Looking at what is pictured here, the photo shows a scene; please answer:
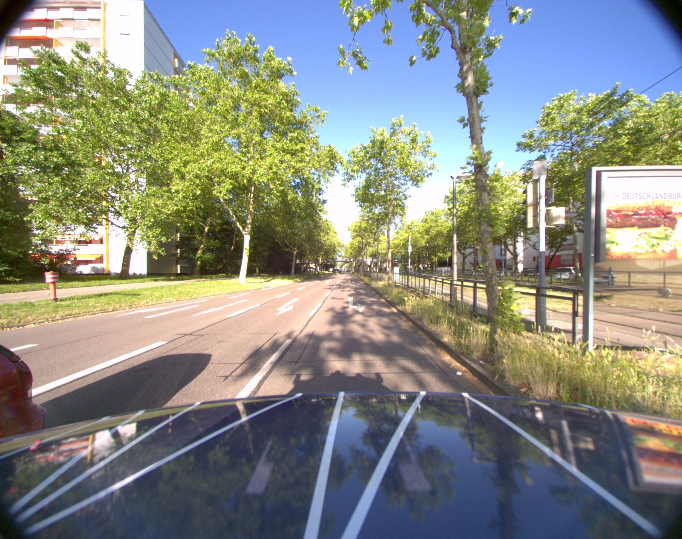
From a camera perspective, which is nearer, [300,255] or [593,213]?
[593,213]

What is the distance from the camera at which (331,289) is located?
67.1 feet

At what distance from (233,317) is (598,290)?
982 centimetres

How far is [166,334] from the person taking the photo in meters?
6.85

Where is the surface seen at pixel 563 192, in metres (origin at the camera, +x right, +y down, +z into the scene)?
(18.45, -6.60, 19.93)

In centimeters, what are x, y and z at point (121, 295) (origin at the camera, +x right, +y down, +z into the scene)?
(-1170, 123, 1268)

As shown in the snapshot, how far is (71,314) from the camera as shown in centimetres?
892

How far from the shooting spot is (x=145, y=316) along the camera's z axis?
9562 mm

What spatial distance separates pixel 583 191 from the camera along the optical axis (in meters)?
17.6

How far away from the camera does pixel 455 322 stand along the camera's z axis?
6.45 meters

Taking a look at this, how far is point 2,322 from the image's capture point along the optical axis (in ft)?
24.5

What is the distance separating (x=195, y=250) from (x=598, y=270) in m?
43.0

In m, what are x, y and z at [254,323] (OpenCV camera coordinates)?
(-2.92, 1.70, 8.00)

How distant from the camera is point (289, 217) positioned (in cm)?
2563

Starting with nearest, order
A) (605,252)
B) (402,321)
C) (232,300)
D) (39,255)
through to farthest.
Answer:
(605,252) → (402,321) → (232,300) → (39,255)

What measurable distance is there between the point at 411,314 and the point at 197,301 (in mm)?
12409

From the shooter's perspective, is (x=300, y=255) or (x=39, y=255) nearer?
(x=39, y=255)

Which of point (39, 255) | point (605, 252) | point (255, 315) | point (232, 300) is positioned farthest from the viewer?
point (39, 255)

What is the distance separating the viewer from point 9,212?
13757 millimetres

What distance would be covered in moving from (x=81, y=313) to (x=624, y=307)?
15062mm

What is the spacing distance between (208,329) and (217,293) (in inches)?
405

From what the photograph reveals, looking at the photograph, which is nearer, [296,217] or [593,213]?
[593,213]

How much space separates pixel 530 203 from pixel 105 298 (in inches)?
690
